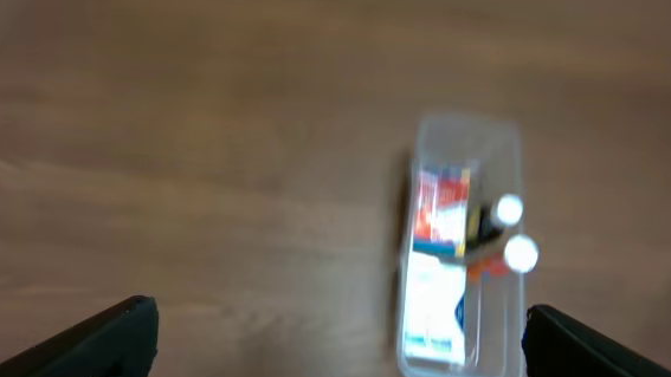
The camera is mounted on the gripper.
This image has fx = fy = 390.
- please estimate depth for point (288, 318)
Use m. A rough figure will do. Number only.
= 0.50
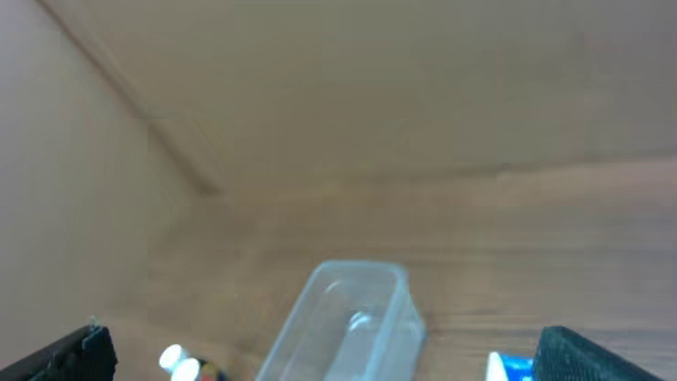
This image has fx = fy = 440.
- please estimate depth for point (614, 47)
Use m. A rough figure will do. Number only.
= 0.52
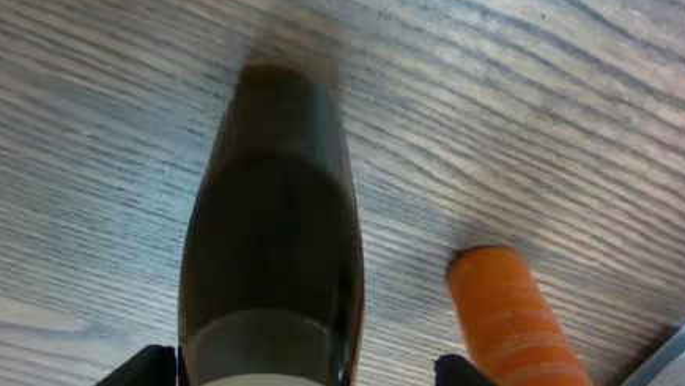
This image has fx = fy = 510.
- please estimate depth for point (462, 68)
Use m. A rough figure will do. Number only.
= 0.14
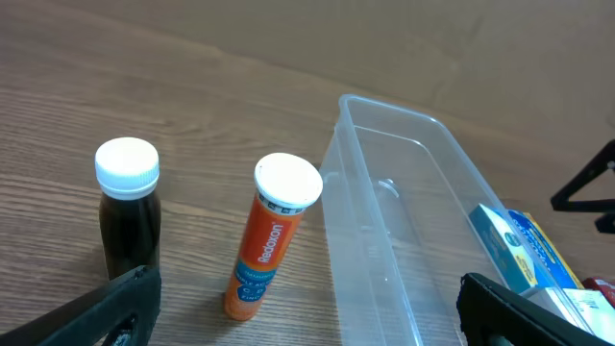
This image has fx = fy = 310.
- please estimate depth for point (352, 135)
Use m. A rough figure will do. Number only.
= 0.27
